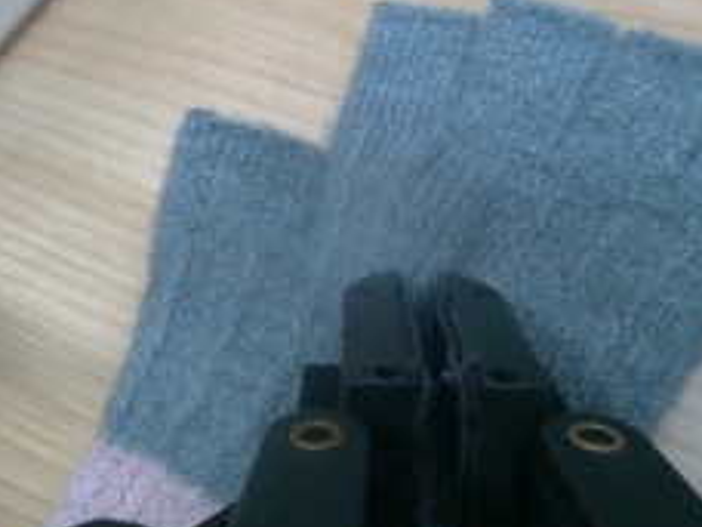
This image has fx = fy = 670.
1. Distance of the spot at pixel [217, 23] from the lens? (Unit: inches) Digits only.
8
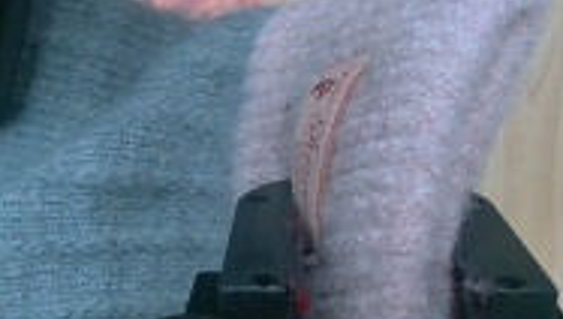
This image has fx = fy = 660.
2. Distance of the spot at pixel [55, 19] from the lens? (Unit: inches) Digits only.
5
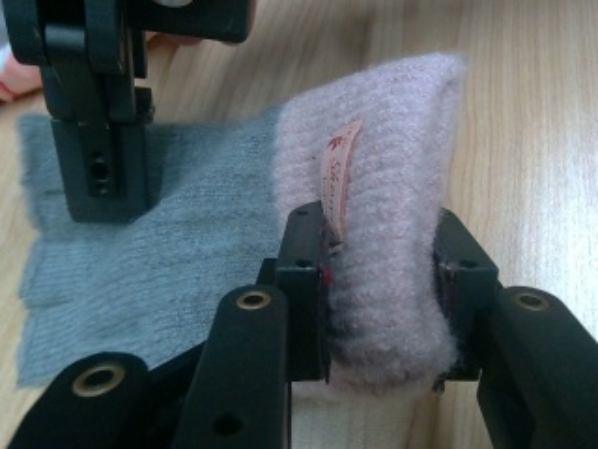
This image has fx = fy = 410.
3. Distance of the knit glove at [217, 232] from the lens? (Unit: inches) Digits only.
5
